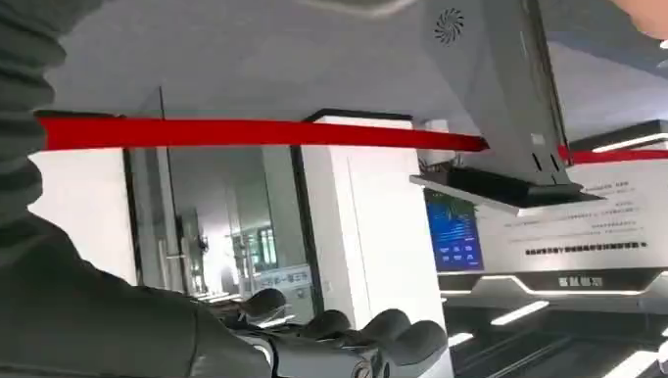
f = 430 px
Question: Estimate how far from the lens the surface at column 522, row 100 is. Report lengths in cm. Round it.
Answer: 104 centimetres

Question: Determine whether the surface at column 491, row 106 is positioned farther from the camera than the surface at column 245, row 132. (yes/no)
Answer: yes

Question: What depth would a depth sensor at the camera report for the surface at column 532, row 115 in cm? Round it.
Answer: 102 centimetres

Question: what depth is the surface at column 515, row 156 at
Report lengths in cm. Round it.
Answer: 103 centimetres

